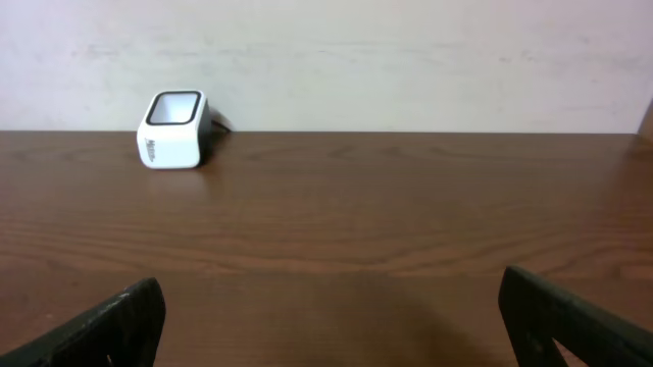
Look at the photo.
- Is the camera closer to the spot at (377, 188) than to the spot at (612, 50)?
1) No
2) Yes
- 2
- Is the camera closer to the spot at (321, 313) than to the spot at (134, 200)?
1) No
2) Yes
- 2
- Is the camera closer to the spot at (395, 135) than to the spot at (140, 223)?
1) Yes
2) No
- 2
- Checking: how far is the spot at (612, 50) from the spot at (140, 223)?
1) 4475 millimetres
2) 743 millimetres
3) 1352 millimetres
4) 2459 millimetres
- 2
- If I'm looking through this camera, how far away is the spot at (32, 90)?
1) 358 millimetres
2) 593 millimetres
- 2
